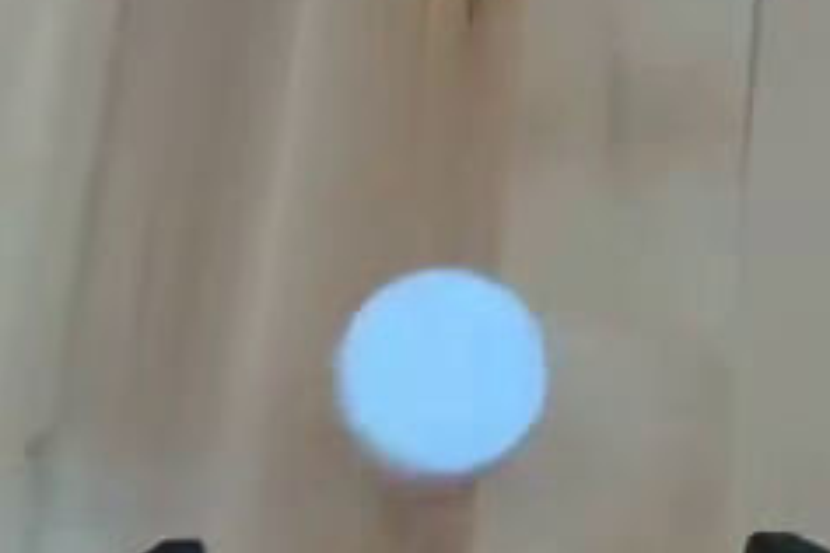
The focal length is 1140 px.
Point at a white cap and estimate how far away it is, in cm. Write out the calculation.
Location: (443, 351)
Edges: (337, 374), (544, 374)
Size in pixels = 544 - 337 = 207 px
Actual size: about 2.6 cm
Depth = focal length * actual size / size in pixels = 1140 * 2.6 / 207 = 14.3 cm
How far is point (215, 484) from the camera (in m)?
0.21
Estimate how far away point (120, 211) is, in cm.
21.6
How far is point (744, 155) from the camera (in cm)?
21.9
